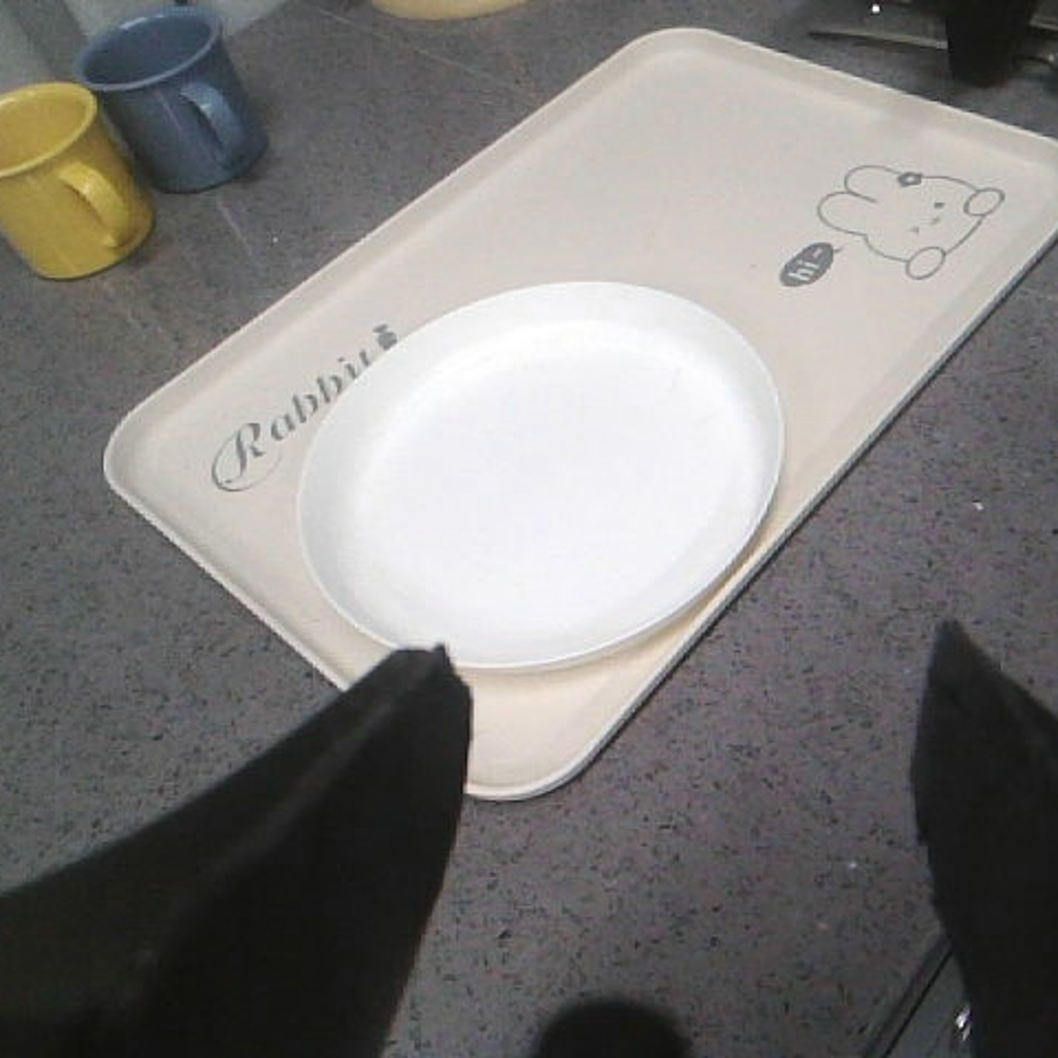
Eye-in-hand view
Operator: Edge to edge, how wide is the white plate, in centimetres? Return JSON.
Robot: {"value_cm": 18.2}
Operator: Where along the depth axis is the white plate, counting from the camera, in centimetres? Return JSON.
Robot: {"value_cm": 41.8}
